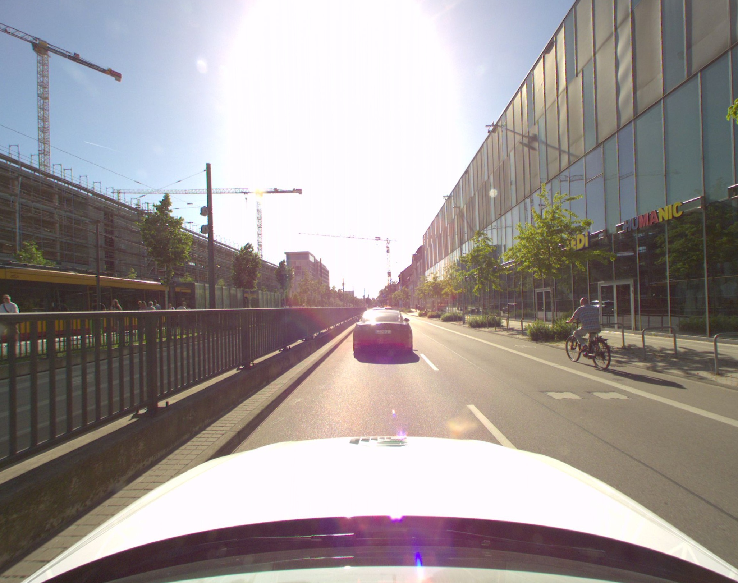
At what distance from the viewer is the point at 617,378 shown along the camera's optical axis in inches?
285

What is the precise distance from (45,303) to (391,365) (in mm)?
15894

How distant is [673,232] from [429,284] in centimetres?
2930

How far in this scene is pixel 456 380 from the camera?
707 centimetres

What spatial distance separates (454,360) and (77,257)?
6680cm

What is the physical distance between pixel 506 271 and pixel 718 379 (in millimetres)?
19786

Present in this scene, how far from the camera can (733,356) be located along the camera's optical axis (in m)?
8.88

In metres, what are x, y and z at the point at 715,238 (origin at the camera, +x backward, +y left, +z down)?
(-15.06, -15.08, -2.26)

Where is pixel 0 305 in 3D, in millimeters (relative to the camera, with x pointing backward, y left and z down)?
(-11821, 12323, 471)

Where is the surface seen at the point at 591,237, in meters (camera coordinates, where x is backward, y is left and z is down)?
(-17.69, -11.34, -2.67)

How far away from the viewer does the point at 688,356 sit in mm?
9106

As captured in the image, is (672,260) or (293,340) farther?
(672,260)

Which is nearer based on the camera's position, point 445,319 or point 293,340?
point 293,340

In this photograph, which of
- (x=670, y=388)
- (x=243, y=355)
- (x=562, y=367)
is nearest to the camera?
(x=243, y=355)

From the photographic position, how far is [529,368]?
27.6ft

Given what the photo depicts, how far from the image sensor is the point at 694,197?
12.1 metres

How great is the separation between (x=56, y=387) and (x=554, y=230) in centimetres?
1668

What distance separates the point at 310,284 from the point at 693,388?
42.2m

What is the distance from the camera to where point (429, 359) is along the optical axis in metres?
9.94

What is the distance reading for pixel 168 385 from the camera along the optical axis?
12.1 ft

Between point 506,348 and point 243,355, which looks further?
point 506,348

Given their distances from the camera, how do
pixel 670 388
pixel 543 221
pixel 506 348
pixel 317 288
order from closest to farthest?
pixel 670 388 → pixel 506 348 → pixel 543 221 → pixel 317 288

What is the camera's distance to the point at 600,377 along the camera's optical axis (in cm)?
734
